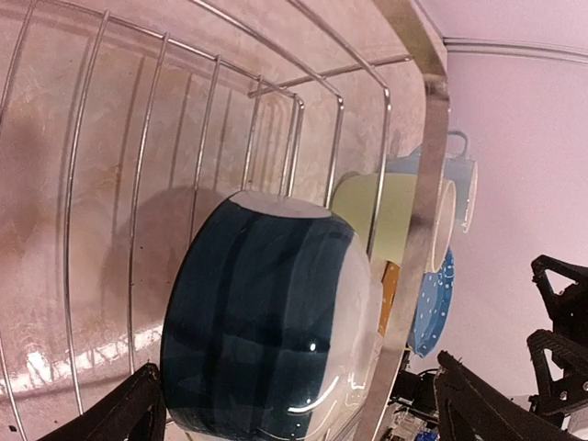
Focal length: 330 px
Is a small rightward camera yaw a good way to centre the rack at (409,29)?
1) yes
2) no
1)
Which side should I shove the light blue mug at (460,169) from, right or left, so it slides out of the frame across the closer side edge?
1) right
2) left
2)
